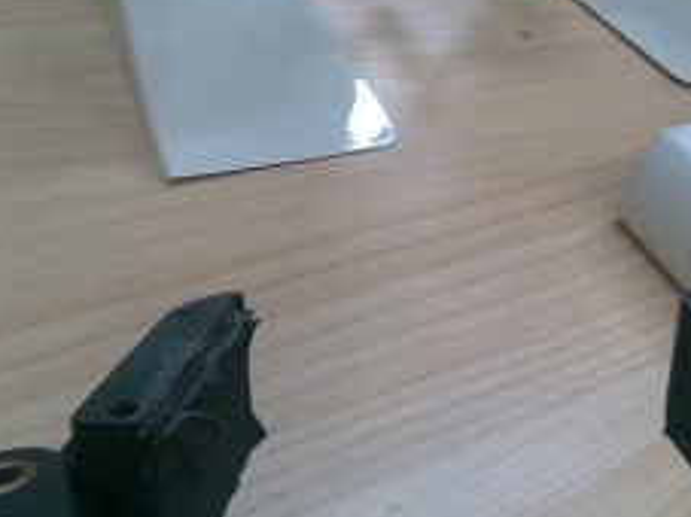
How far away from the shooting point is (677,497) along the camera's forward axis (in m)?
0.162

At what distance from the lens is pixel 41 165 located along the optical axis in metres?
0.215

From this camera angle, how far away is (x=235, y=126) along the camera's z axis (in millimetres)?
236

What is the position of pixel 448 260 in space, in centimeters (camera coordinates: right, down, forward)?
(3.3, 0.1, 20.9)

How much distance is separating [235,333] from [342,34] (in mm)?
222

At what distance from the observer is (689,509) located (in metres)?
0.161

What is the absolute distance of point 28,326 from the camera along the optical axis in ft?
0.579

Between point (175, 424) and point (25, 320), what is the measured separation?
12.5 centimetres

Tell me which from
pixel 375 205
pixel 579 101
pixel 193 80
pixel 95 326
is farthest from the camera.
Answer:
pixel 579 101

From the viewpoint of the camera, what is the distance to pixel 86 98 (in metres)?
0.239

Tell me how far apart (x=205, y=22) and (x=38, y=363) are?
0.162 m

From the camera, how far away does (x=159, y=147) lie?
8.78 inches

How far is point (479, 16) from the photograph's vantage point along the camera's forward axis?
0.312m

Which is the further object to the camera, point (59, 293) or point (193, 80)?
point (193, 80)

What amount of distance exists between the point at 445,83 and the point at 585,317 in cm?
12.1

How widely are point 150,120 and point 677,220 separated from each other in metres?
0.175

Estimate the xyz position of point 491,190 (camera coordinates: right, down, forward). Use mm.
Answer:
(52, -24, 232)

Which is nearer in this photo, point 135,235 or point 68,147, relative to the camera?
point 135,235

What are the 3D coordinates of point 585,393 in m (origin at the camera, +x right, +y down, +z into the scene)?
(0.068, 0.038, 0.181)

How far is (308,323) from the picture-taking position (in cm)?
18.7

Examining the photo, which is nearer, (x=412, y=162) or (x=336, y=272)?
(x=336, y=272)

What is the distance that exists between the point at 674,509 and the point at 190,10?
0.827 feet

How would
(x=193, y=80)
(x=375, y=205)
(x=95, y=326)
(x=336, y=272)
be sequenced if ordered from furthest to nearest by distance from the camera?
(x=193, y=80), (x=375, y=205), (x=336, y=272), (x=95, y=326)
